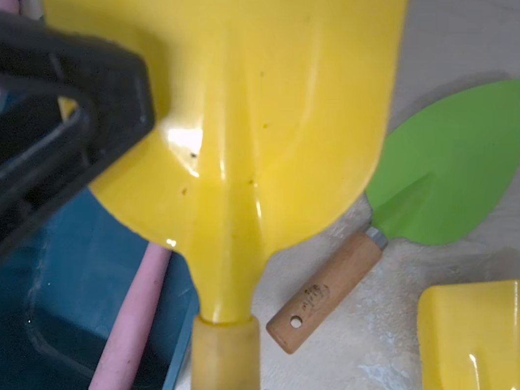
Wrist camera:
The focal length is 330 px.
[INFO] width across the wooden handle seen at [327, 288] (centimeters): 2.1
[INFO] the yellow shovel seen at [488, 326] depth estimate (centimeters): 18.5
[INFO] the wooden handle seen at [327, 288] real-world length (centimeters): 8.1
